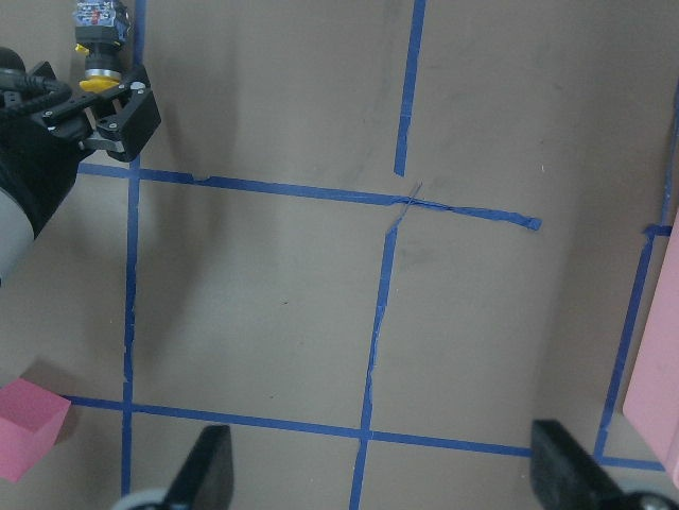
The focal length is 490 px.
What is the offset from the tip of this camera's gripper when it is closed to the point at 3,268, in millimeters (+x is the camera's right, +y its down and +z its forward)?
(-211, -51, 129)

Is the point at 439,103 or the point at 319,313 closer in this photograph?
the point at 439,103

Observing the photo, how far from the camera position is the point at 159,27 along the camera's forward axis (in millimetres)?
432

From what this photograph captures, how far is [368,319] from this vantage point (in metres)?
0.476

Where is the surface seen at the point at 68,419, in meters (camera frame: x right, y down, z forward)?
(-0.281, 0.168, 0.507)

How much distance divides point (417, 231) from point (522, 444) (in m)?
0.244

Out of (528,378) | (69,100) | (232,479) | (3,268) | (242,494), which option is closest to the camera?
(232,479)

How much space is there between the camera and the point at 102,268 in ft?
1.558

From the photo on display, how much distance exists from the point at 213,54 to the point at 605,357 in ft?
1.514

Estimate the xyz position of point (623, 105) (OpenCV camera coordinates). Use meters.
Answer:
(0.248, -0.133, 0.431)

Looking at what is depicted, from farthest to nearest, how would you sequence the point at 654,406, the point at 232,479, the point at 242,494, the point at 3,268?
the point at 242,494
the point at 654,406
the point at 3,268
the point at 232,479

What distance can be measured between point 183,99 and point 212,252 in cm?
14.1

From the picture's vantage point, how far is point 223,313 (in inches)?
18.88

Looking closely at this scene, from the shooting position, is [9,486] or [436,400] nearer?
[436,400]

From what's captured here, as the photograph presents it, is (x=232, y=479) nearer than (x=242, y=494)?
Yes

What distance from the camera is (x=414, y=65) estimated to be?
43.0 centimetres

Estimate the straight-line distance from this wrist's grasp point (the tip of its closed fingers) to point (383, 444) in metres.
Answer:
0.367

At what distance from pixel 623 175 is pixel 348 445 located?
1.204ft

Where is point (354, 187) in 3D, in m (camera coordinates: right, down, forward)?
(0.013, -0.063, 0.452)

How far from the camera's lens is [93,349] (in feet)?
1.611

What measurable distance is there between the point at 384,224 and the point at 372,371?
146mm

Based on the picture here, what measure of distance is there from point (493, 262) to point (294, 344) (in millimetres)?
206

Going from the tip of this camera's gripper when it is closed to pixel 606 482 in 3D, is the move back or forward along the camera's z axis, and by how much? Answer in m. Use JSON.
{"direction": "back", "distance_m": 0.049}

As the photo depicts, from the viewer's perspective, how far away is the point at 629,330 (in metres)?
0.470

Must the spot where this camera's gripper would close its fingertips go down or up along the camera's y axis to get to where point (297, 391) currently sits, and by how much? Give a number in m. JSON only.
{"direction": "down", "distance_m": 0.077}

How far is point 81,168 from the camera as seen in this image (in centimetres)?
45.7

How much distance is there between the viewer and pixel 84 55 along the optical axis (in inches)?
17.27
